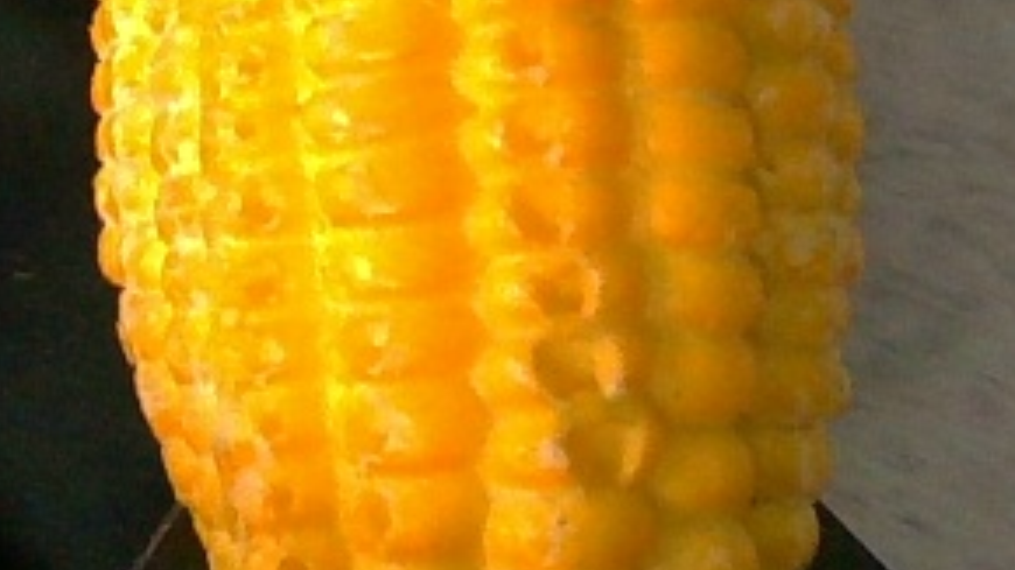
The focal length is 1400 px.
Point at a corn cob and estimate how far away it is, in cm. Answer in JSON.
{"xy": [467, 54], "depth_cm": 7.0}
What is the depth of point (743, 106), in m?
0.073
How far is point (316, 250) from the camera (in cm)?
7.1
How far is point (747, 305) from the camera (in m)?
0.070
